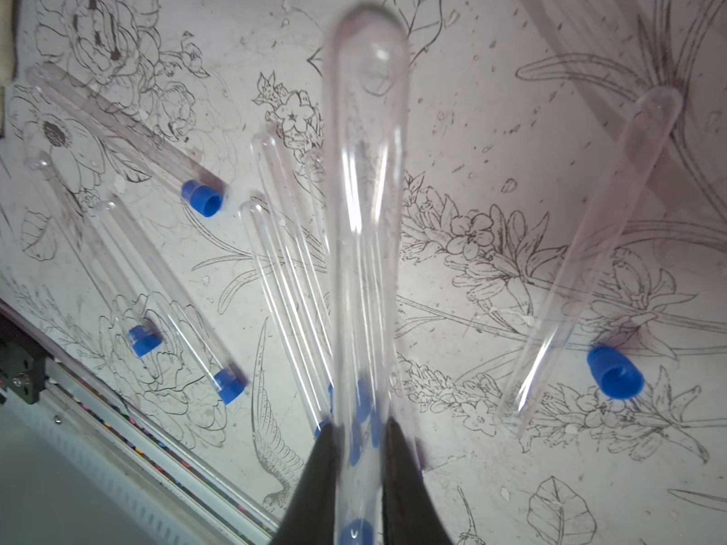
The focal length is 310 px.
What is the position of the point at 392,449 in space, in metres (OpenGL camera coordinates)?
(0.007, -0.043, -0.081)

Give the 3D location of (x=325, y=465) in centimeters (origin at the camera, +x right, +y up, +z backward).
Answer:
(-0.9, -4.4, -7.6)

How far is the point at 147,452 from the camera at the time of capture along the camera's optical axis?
287mm

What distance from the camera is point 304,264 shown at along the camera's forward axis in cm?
18.2

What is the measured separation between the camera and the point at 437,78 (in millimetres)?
137

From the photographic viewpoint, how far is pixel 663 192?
0.12m

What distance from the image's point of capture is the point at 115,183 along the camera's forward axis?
21.3cm

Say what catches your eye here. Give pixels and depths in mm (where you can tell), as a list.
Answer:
- loose stopper (614,373): 129 mm
- clear test tube (366,197)

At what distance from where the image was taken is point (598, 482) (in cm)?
16.3

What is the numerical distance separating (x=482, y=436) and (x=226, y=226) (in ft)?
0.63

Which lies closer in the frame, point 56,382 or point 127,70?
point 127,70

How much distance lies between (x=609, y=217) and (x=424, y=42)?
0.11 m

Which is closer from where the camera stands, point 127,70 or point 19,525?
point 127,70

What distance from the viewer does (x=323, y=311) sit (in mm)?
185

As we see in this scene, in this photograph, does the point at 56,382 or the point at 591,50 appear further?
the point at 56,382

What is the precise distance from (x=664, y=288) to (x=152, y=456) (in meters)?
0.39

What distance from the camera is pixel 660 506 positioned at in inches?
6.17

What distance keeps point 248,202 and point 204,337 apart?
106 mm
